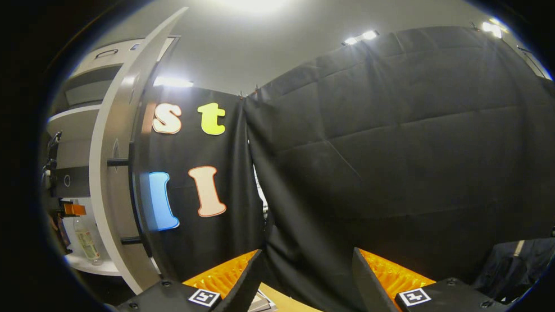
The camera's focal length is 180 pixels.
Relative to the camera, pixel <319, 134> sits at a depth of 79.9 cm.
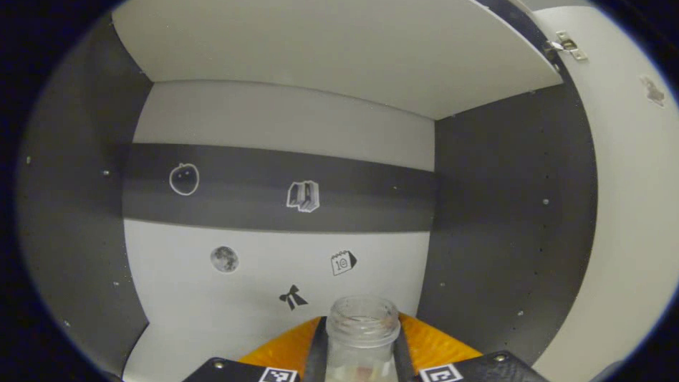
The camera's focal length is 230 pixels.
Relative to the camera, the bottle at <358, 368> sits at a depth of 8.6 cm.
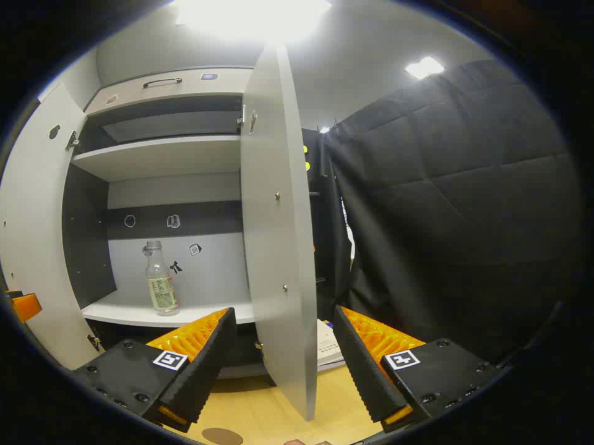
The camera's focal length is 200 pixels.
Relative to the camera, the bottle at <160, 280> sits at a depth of 35.8 cm.
